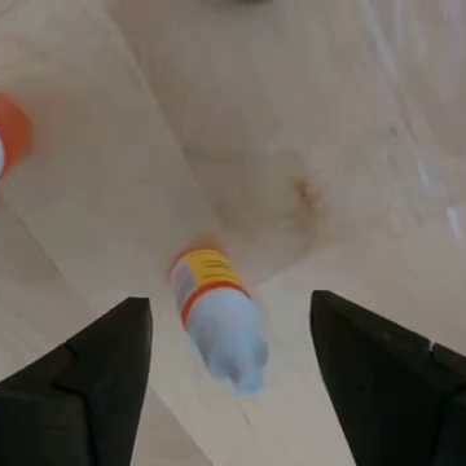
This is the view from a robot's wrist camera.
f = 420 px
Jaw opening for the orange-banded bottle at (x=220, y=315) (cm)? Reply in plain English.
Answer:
The real width of the orange-banded bottle at (x=220, y=315) is roughly 1.7 centimetres.
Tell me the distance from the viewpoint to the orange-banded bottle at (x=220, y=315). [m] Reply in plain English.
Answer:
From the lens, the orange-banded bottle at (x=220, y=315) is about 0.096 metres away.
